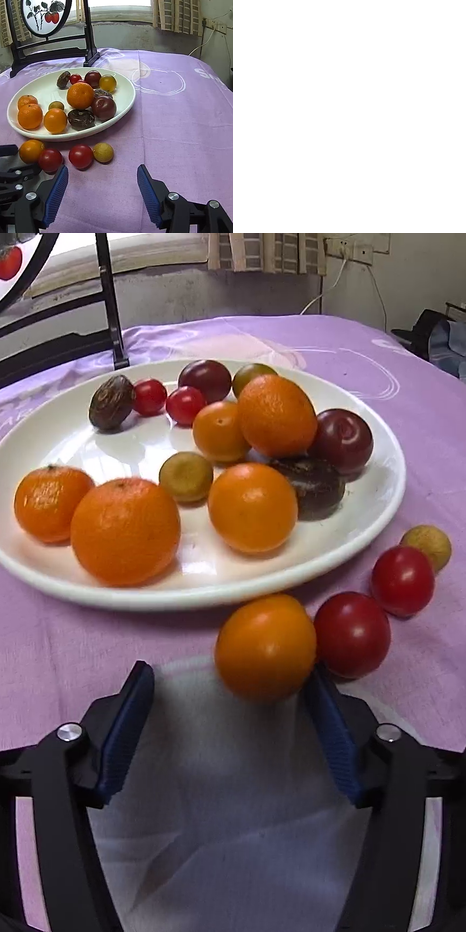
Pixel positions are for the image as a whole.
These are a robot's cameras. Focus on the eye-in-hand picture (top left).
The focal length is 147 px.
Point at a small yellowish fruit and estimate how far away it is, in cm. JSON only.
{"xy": [103, 152], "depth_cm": 17.8}
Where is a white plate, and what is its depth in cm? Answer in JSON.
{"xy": [126, 108], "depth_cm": 21.7}
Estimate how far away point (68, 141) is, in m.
0.219
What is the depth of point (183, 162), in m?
0.172
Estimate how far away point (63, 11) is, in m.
0.335
